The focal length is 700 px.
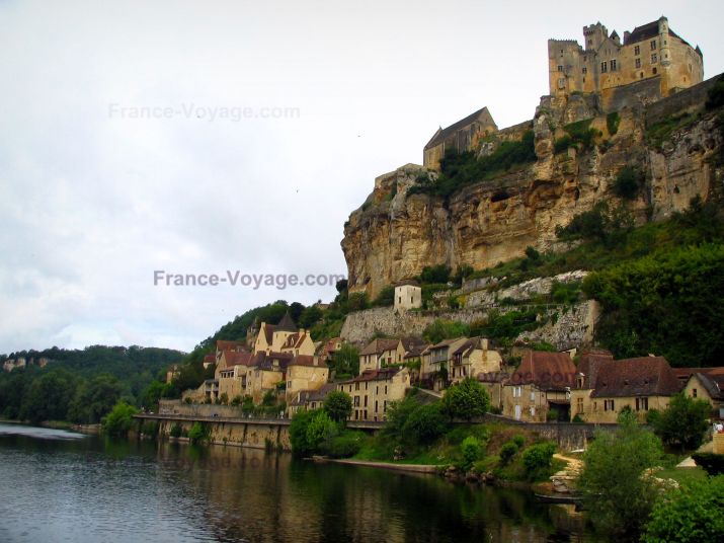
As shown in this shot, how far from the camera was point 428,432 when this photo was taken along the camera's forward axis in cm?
5078

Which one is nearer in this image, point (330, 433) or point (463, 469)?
point (463, 469)

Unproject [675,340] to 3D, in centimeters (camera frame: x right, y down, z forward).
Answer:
(2239, 495, 5016)

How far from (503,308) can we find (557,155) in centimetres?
2225

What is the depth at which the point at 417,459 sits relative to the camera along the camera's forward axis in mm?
50938

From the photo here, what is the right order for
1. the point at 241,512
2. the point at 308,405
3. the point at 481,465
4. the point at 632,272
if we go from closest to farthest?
the point at 241,512 → the point at 481,465 → the point at 632,272 → the point at 308,405

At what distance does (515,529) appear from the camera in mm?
30438

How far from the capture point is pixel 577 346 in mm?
57250

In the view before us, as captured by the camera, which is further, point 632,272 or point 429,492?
point 632,272

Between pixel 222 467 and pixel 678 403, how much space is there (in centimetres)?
3189

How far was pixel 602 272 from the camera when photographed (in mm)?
59469

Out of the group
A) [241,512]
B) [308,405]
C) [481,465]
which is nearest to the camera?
[241,512]

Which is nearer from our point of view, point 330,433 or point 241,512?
point 241,512

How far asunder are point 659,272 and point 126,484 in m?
40.5

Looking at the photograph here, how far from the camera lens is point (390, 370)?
61.7m

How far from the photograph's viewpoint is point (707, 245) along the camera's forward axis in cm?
5375

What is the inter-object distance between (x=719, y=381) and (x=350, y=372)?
39.7m

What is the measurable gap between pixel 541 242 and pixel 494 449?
37.1 m

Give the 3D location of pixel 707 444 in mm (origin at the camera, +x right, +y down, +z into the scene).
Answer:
(16987, 8493, 34594)

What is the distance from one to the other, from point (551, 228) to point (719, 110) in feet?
68.6

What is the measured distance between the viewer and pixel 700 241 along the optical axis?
57.2 metres

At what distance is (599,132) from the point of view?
79.4 metres

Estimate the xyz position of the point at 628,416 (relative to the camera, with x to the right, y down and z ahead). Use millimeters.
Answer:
(11858, 6470, 31312)
